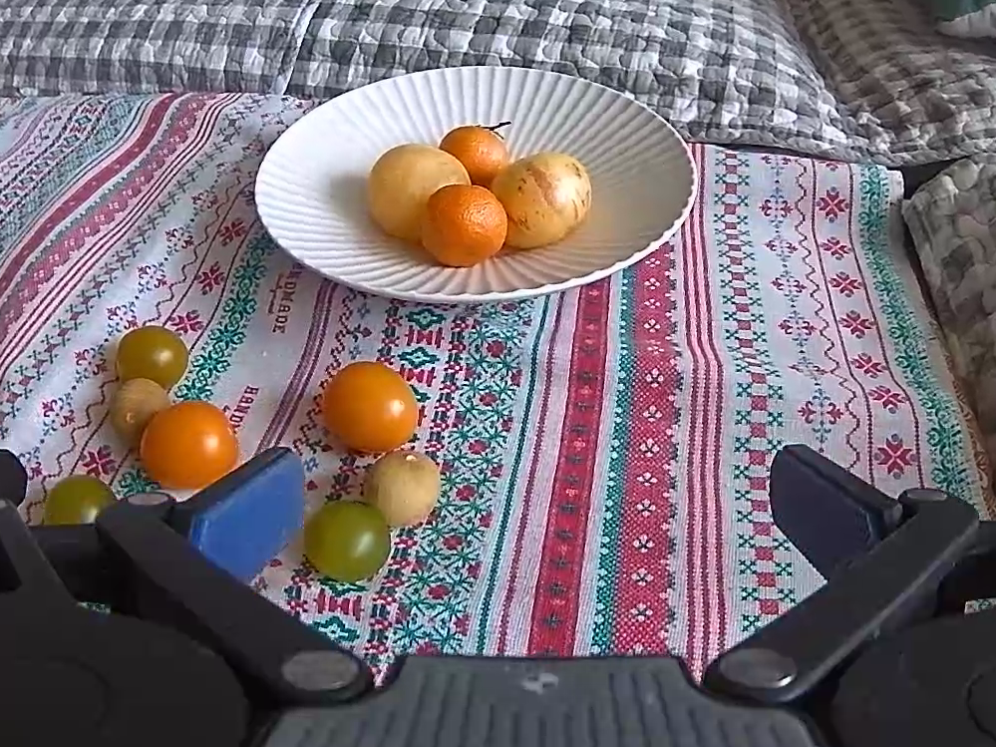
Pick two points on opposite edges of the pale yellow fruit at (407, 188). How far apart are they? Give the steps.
Physical size: about 4.6 cm
Edges: (377, 223), (441, 150)
Apparent size = sqrt((441 - 377)^2 + (223 - 150)^2) = 97 px
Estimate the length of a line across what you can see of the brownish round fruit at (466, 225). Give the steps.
Physical size: about 3.7 cm
Edges: (422, 225), (507, 225)
Apparent size = 507 - 422 = 85 px
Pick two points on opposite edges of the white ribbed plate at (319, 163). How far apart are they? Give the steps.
Physical size: about 21.1 cm
Edges: (256, 184), (695, 184)
Apparent size = 695 - 256 = 439 px
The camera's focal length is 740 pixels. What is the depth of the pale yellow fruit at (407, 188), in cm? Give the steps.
Depth = focal length * physical size / apparent size = 740 * 4.6 / 97 = 35.1 cm
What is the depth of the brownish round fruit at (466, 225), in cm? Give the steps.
Depth = focal length * physical size / apparent size = 740 * 3.7 / 85 = 32.2 cm
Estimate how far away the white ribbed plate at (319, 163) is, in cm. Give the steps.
Depth = focal length * physical size / apparent size = 740 * 21.1 / 439 = 35.6 cm
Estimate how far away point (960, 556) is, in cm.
7.2
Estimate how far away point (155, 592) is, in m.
0.066
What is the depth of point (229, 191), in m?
0.377
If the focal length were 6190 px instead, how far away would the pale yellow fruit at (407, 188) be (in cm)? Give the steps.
Depth = focal length * physical size / apparent size = 6190 * 4.6 / 97 = 293.5 cm
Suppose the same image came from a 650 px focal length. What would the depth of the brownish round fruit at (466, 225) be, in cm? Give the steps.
Depth = focal length * physical size / apparent size = 650 * 3.7 / 85 = 28.3 cm
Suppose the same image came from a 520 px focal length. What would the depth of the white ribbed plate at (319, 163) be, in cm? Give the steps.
Depth = focal length * physical size / apparent size = 520 * 21.1 / 439 = 25.0 cm
